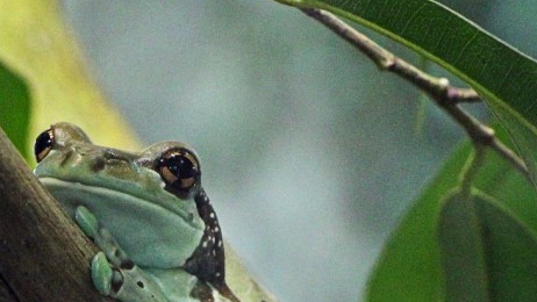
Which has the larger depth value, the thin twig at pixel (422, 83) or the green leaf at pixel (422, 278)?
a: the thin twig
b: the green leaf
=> b: the green leaf
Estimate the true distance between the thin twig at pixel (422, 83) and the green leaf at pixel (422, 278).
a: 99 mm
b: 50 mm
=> b: 50 mm
